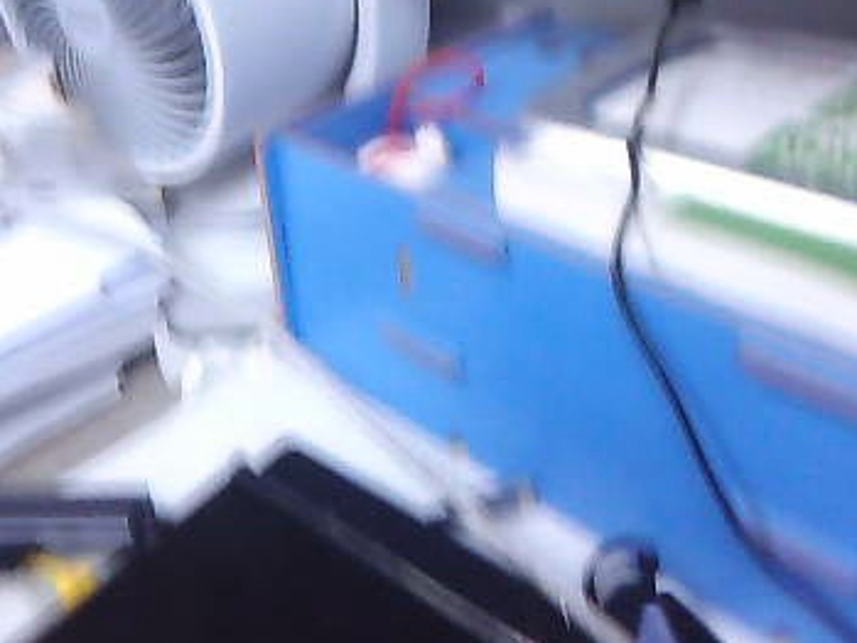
The distance from the gripper fingertips to the laptop at pixel (263, 631) is what (cm)? Just the number.
27.6
